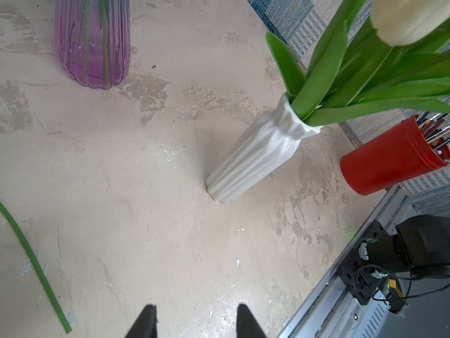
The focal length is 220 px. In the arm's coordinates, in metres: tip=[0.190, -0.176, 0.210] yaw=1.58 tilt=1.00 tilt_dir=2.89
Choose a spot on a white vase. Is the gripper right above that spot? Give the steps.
White vase: at (268, 143)
Spot straight below the gripper: (136, 315)
Error right in the image ≈ 0.102 m
Error up in the image ≈ 0.156 m
Image right, in the arm's axes = (cos(yaw), sin(yaw)) = (cos(1.58), sin(1.58)) = (-0.009, 1.000)
Image up, in the arm's axes = (-sin(yaw), cos(yaw)) = (-1.000, -0.009)
Move = error right × image right + error up × image up = 0.102 × (-0.009, 1.000) + 0.156 × (-1.000, -0.009) = (-0.157, 0.101) m
New position = tip + move = (0.190, -0.176) + (-0.157, 0.101) = (0.033, -0.075) m
Distance to move = √((-0.157)² + 0.101²) = 0.187 m
Lined up (within 0.02 m)? 0.187 ≥ 0.02, so no
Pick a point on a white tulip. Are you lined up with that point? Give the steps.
White tulip: at (404, 21)
Spot straight below the gripper: (136, 315)
Error right in the image ≈ 0.087 m
Error up in the image ≈ 0.129 m
Image right, in the arm's axes = (cos(yaw), sin(yaw)) = (cos(1.58), sin(1.58)) = (-0.009, 1.000)
Image up, in the arm's axes = (-sin(yaw), cos(yaw)) = (-1.000, -0.009)
Move = error right × image right + error up × image up = 0.087 × (-0.009, 1.000) + 0.129 × (-1.000, -0.009) = (-0.130, 0.086) m
New position = tip + move = (0.190, -0.176) + (-0.130, 0.086) = (0.060, -0.090) m
Distance to move = √((-0.130)² + 0.086²) = 0.156 m
Lined up (within 0.02 m)? 0.156 ≥ 0.02, so no
